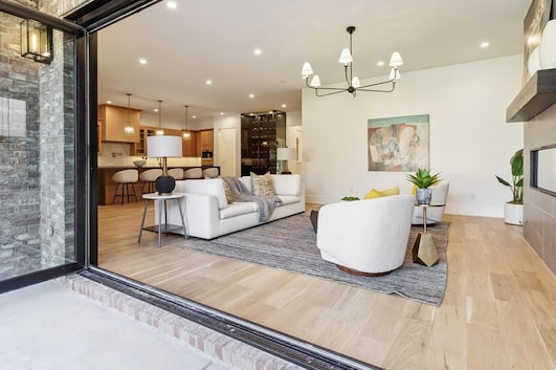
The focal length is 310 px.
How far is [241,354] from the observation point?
1.55 m

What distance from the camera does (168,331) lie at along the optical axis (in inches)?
72.1

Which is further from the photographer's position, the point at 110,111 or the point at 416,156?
the point at 110,111

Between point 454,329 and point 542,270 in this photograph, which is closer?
point 454,329

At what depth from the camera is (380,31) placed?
13.3ft

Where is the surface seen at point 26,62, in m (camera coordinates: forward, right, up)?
(2.46, -2.12, 1.03)

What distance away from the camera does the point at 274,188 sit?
19.4 feet

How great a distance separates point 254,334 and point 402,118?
564cm

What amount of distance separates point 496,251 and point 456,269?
997 millimetres

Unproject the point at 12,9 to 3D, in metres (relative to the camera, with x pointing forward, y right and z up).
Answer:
(2.09, -1.92, 1.26)

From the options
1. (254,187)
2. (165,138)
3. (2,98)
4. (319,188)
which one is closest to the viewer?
(2,98)

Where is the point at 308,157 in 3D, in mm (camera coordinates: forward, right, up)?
(7395, 717, 664)

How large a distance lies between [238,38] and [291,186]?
9.02 ft

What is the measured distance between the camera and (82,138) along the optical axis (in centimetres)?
260

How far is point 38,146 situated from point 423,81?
20.2 ft

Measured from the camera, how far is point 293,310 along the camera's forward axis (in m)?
2.10

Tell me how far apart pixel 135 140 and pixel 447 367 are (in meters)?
9.52

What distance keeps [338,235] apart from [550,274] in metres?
1.89

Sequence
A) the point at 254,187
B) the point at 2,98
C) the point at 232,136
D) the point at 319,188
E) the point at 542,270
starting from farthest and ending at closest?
the point at 232,136, the point at 319,188, the point at 254,187, the point at 542,270, the point at 2,98

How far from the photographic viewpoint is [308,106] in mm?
7260

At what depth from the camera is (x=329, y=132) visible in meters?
7.06

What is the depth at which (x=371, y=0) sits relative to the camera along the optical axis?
3268 millimetres
